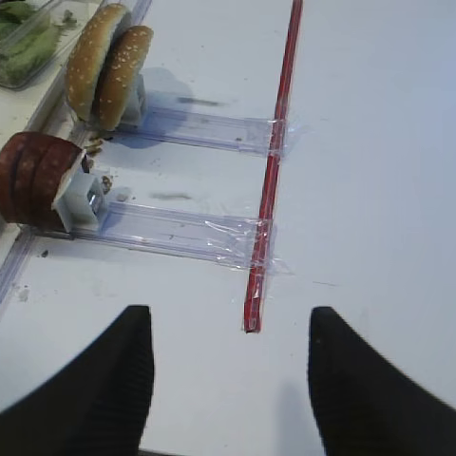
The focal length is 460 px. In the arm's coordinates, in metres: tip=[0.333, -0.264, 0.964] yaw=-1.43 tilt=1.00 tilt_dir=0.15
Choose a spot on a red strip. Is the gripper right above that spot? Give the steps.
Red strip: at (253, 301)
Going straight down, the gripper lands at: (233, 451)
Offset right in the picture ~ 0.013 m
Offset up in the picture ~ 0.090 m
Picture right, in the arm's axes = (cos(yaw), sin(yaw)) = (cos(-1.43), sin(-1.43)) = (0.140, -0.990)
Picture up, in the arm's axes = (-sin(yaw), cos(yaw)) = (0.990, 0.140)
Move = offset right * picture right + offset up * picture up = 0.013 * (0.140, -0.990) + 0.090 * (0.990, 0.140) = (0.091, 0.000) m
Target = tip + move = (0.333, -0.264) + (0.091, 0.000) = (0.424, -0.264) m
Distance to move = sqrt(0.091**2 + 0.000**2) = 0.091 m
Lined up (within 0.02 m)? 0.091 >= 0.02, so no
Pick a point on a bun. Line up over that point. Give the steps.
Bun: at (118, 81)
Going straight down, the gripper lands at: (233, 451)
Offset right in the picture ~ -0.081 m
Offset up in the picture ~ 0.223 m
Picture right, in the arm's axes = (cos(yaw), sin(yaw)) = (cos(-1.43), sin(-1.43)) = (0.140, -0.990)
Picture up, in the arm's axes = (-sin(yaw), cos(yaw)) = (0.990, 0.140)
Move = offset right * picture right + offset up * picture up = -0.081 * (0.140, -0.990) + 0.223 * (0.990, 0.140) = (0.209, 0.111) m
Target = tip + move = (0.333, -0.264) + (0.209, 0.111) = (0.542, -0.153) m
Distance to move = sqrt(0.209**2 + 0.111**2) = 0.237 m
Lined up before the move (within 0.02 m)? 0.237 >= 0.02, so no
